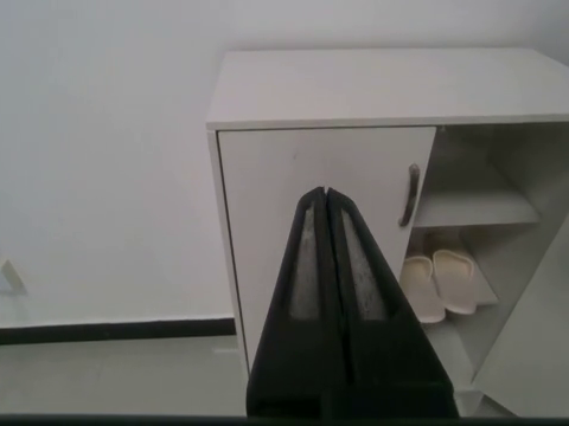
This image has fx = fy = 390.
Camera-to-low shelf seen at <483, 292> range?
Estimated at 80.8 cm.
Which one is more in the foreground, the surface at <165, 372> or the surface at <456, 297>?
The surface at <456, 297>, it seems.
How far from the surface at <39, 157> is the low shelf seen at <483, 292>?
94.7 cm
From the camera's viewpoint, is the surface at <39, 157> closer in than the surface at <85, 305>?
Yes.
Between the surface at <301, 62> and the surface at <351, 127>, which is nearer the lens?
The surface at <351, 127>, I think.
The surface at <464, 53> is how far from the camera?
65.1 cm.
